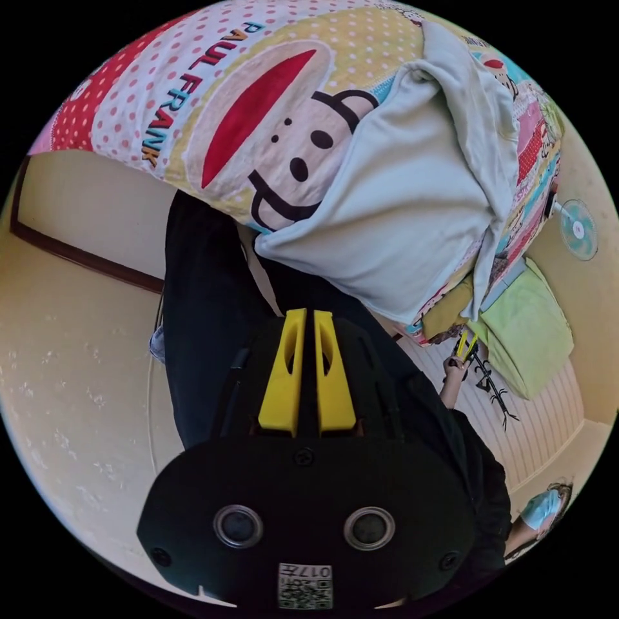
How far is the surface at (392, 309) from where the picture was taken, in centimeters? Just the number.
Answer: 41.8
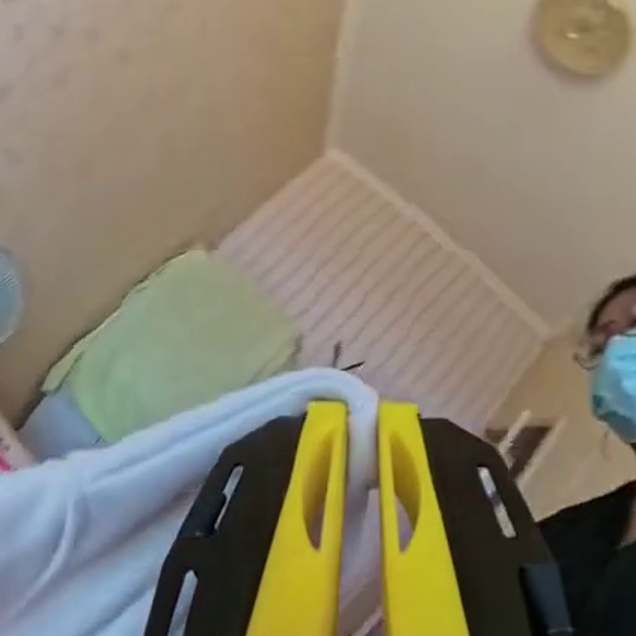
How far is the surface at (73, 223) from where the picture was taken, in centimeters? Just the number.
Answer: 155.1
